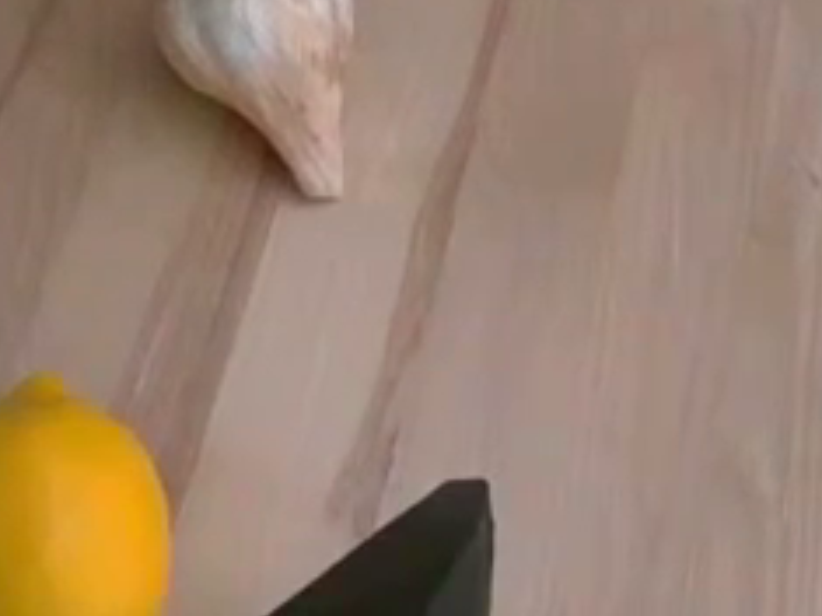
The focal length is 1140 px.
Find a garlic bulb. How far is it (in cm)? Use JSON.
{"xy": [264, 40], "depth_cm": 27.5}
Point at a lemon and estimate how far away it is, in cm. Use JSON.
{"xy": [40, 551], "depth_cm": 21.6}
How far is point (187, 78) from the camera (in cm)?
28.4
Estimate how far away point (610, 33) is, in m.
0.363
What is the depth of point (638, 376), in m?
0.334
